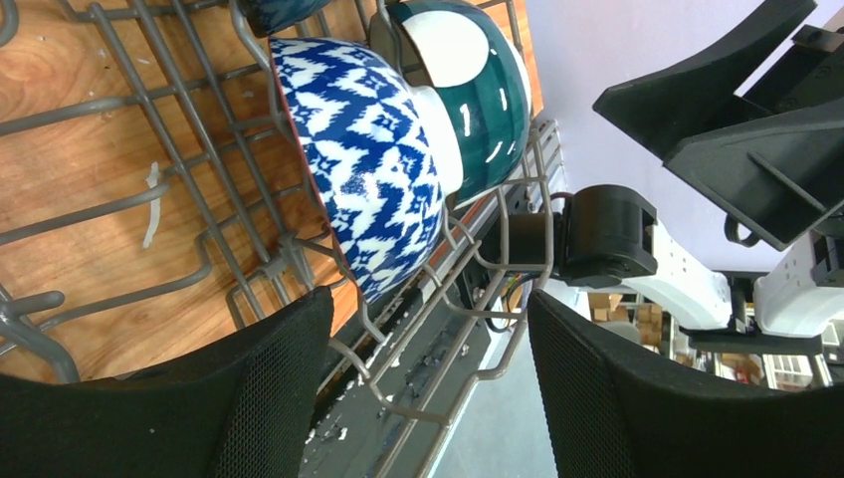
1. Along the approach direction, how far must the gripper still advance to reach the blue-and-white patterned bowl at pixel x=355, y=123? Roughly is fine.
4 cm
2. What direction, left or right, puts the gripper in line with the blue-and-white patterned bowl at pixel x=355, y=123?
Left
